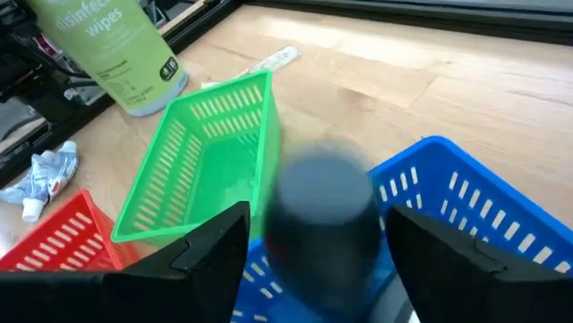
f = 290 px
If someone looks at a mirrored copy of this photo, which side, right or left, should they search for the blue basket at x=432, y=179?
Left
Nudging the blue basket at x=432, y=179 so it sits nearer the image's vertical centre line means moving it which way, left or right?
Left
